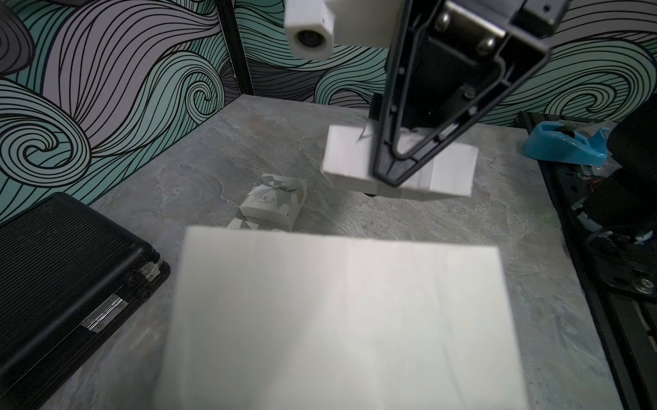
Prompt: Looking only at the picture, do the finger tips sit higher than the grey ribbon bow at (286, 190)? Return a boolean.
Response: false

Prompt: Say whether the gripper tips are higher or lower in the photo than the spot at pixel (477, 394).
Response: higher

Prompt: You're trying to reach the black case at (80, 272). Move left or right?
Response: left

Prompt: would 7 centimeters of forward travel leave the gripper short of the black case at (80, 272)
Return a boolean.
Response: true

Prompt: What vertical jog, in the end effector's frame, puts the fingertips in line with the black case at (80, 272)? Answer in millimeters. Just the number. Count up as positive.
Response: -72

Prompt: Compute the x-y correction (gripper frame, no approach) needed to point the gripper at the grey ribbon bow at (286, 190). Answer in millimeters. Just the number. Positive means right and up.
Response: -55, -40

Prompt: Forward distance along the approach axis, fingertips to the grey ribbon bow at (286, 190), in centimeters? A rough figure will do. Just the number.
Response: 25

